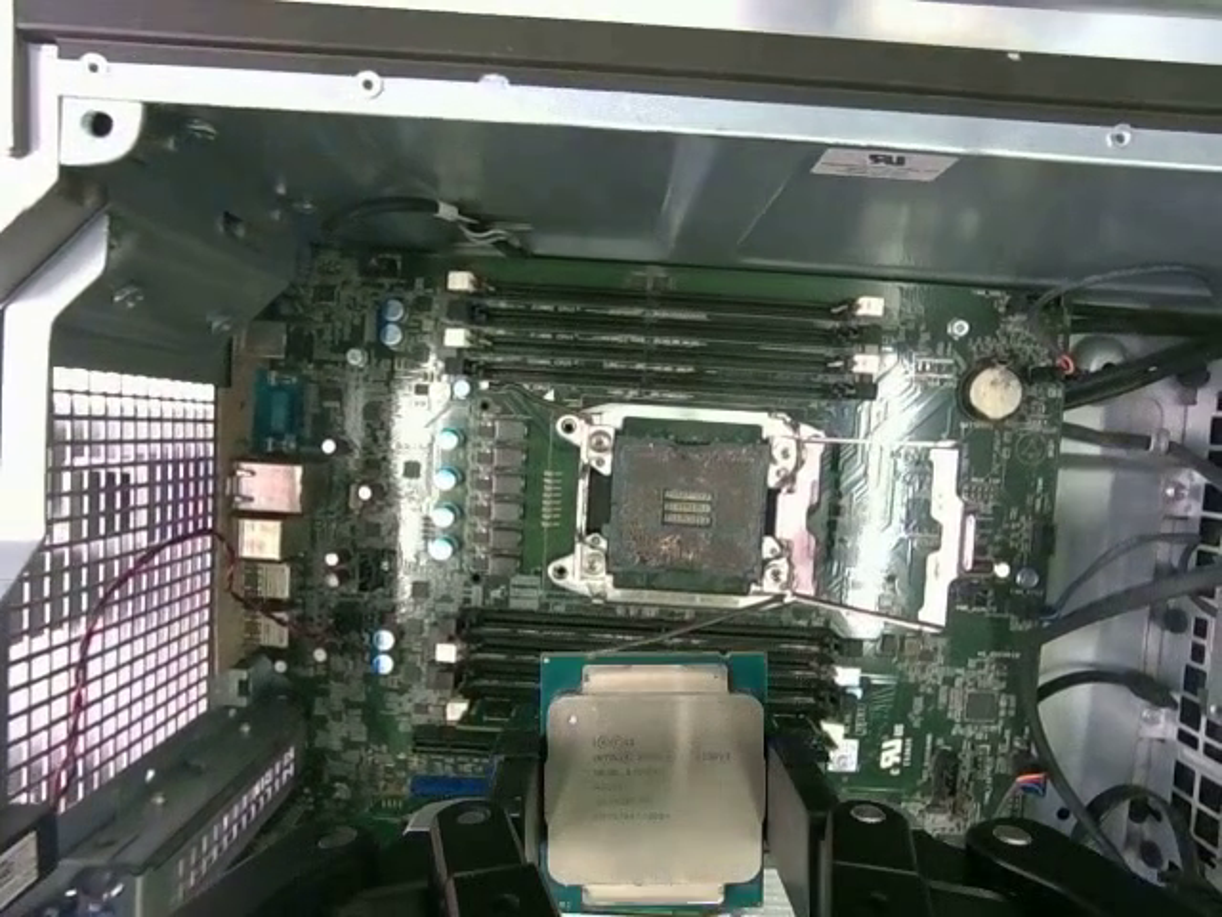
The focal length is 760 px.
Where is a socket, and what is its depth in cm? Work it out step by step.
Location: (682, 505)
Edges: (573, 500), (806, 512)
Span in the image = √((806 - 573)² + (512 - 500)²) = 233 px
Physical span ≈ 8.8 cm
Depth = focal length × physical span / span in the image = 760 × 8.8 / 233 = 28.7 cm
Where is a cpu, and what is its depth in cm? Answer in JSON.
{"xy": [653, 784], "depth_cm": 14.3}
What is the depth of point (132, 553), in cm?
21.1
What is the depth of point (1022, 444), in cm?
29.3
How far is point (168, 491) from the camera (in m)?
0.228
